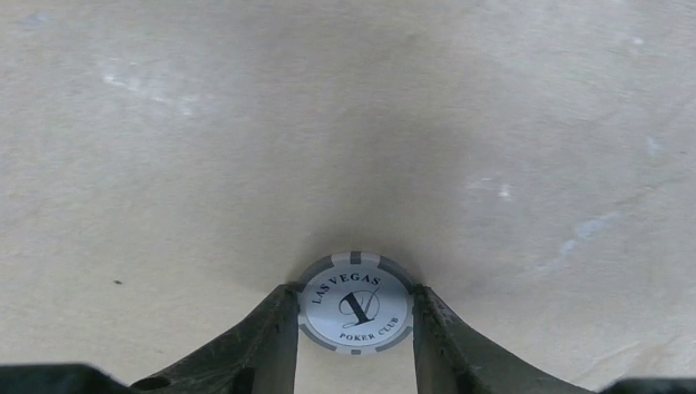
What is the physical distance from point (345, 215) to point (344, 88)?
36 mm

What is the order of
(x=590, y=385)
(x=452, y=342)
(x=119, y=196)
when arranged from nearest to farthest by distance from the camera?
1. (x=452, y=342)
2. (x=119, y=196)
3. (x=590, y=385)

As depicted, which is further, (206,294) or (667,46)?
(206,294)

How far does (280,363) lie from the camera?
0.330 feet

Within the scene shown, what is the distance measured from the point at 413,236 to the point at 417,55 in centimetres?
5.1

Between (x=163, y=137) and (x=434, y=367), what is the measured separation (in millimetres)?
89

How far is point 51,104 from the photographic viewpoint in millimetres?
126

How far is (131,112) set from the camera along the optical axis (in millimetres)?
126

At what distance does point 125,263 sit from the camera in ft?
0.49

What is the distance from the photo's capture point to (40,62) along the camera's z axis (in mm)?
121

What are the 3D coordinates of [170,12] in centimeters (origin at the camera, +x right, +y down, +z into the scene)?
(-4.1, -4.2, 11.4)

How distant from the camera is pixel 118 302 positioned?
15.8cm

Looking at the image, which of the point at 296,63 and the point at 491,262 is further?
the point at 491,262

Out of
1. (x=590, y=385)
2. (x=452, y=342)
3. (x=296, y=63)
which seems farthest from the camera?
(x=590, y=385)

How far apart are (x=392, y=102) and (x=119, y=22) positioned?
6.7 cm

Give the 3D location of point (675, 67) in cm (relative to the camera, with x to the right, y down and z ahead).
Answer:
(7.8, -3.1, 11.2)

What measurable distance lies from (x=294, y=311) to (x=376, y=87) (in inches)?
2.29

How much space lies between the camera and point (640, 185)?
12.8 centimetres

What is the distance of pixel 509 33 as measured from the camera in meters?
0.11

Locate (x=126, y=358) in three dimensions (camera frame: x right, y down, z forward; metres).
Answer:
(-0.078, 0.057, 0.170)

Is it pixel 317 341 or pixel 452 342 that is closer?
pixel 452 342

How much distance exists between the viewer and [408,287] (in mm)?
146

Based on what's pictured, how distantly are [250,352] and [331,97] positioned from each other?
0.06 m
